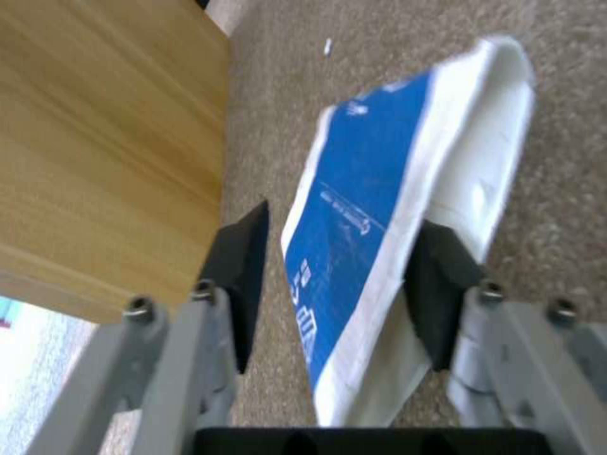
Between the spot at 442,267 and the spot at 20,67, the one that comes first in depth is the spot at 442,267.
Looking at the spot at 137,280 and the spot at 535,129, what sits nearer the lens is the spot at 535,129.
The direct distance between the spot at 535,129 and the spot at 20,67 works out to 14.5 inches.
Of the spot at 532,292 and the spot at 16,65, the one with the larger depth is the spot at 16,65.
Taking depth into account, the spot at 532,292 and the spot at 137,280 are 10.9 inches apart.
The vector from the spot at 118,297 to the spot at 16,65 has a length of 6.7 inches.
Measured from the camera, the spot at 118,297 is 9.8 inches away.
